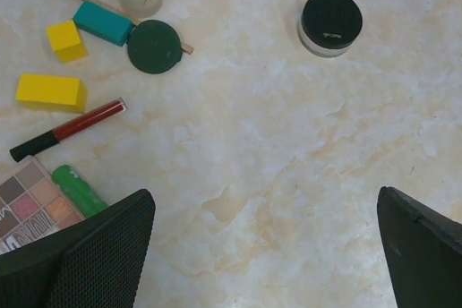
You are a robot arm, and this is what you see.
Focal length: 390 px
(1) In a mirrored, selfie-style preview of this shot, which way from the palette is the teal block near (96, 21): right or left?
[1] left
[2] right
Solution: 1
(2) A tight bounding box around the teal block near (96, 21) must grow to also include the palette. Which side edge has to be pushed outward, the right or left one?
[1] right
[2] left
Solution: 2
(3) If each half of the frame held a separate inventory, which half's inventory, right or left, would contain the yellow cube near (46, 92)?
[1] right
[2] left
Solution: 2
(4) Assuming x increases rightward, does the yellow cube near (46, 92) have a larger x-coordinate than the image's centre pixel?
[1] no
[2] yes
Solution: 1
